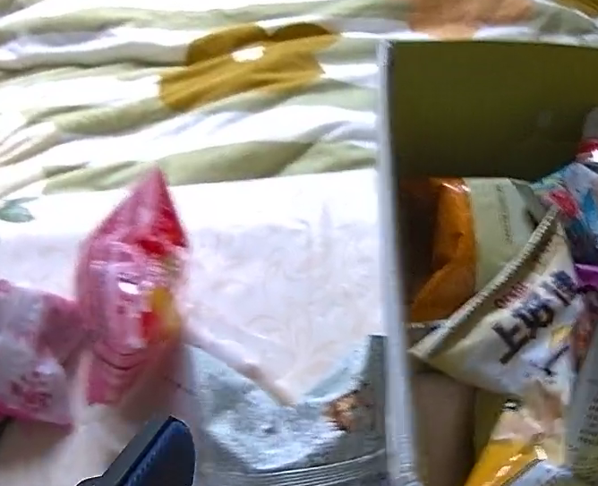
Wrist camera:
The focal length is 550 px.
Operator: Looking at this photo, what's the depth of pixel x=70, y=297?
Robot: 40 centimeters
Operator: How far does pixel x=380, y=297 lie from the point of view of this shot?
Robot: 38 centimeters
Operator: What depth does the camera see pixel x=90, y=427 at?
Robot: 33 centimeters
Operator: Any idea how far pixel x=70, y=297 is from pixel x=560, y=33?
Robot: 94 centimeters
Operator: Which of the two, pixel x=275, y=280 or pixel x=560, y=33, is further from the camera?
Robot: Pixel x=560, y=33
